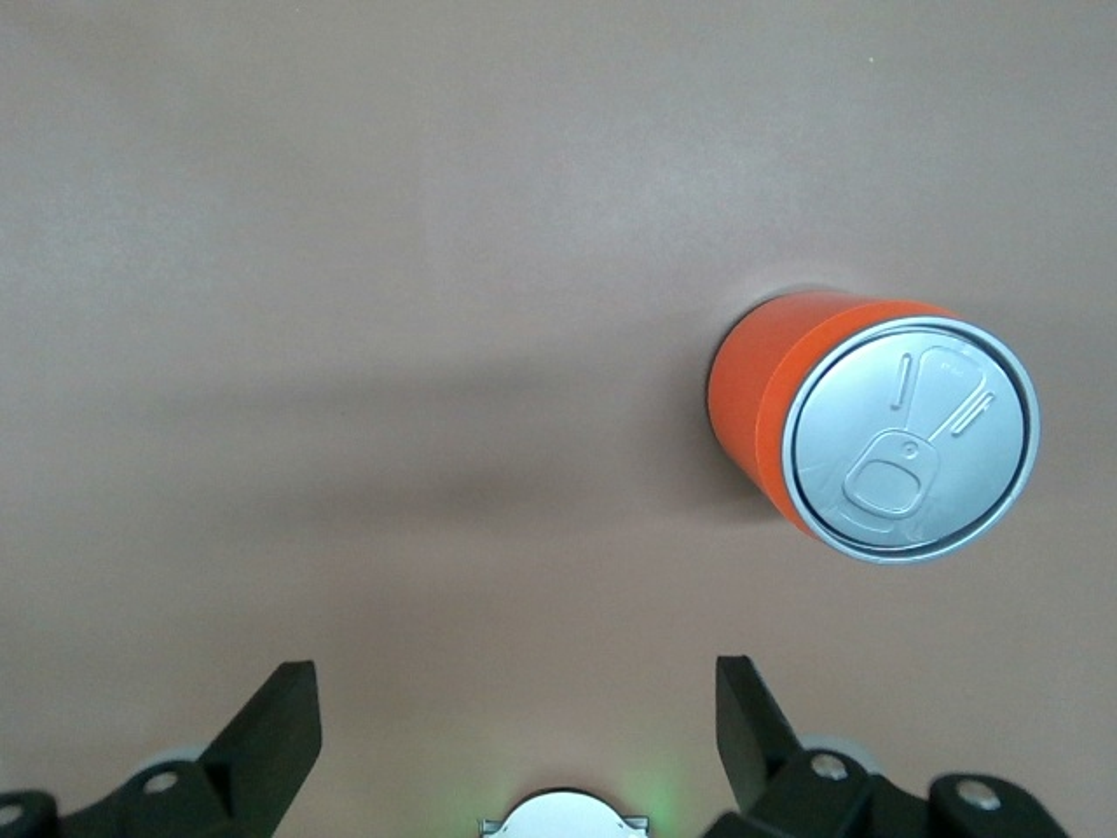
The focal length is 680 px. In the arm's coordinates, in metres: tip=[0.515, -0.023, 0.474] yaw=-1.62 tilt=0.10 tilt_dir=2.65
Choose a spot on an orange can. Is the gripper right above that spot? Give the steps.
Orange can: pixel (882, 418)
Going straight down, the gripper lands at: (569, 378)
Offset right in the picture ≈ 0.220 m
Offset up in the picture ≈ -0.004 m
Picture right, in the arm's axes = (cos(yaw), sin(yaw)) = (cos(-1.62), sin(-1.62)) = (-0.049, -0.999)
Picture up, in the arm's axes = (-sin(yaw), cos(yaw)) = (0.999, -0.049)
Move = offset right × picture right + offset up × picture up = 0.220 × (-0.049, -0.999) + (-0.004) × (0.999, -0.049) = (-0.015, -0.220) m
New position = tip + move = (0.515, -0.023) + (-0.015, -0.220) = (0.500, -0.243) m
Distance to move = √((-0.015)² + (-0.220)²) = 0.221 m
Lined up (within 0.02 m)? 0.221 ≥ 0.02, so no
